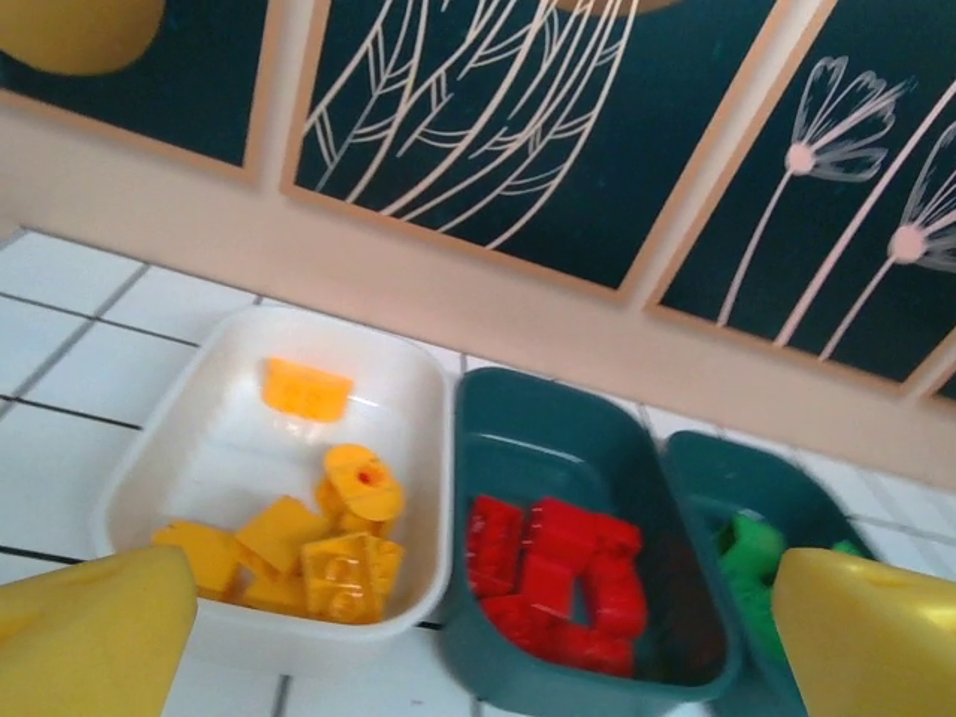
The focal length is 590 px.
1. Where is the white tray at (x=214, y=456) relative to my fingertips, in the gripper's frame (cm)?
17.0 cm to the left, 15.0 cm down and 24.1 cm forward
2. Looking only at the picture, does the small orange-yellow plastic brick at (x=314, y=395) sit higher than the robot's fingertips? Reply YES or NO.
YES
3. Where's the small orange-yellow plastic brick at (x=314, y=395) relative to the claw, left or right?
left
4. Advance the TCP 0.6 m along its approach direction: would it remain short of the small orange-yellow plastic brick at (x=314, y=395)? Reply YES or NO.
NO
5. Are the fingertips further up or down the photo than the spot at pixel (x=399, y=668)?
up
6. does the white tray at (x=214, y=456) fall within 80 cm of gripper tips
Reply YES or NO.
YES
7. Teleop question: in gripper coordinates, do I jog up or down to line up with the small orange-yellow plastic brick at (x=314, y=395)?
down
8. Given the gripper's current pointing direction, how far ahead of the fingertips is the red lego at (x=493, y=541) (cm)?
21.5 cm
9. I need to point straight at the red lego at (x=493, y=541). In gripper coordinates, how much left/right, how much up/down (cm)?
0.9 cm to the right and 19.5 cm down
